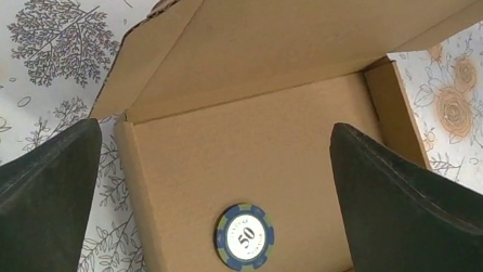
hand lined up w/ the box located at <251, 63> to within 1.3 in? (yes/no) no
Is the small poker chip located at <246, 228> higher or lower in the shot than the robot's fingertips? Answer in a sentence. In the shot, the small poker chip located at <246, 228> appears lower than the robot's fingertips.
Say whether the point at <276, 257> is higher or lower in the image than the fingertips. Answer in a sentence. The point at <276, 257> is lower in the image.
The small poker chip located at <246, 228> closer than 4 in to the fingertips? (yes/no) no
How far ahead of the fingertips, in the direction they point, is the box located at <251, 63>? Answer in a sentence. The approach-axis offset between the TCP and the box located at <251, 63> is 3 in.
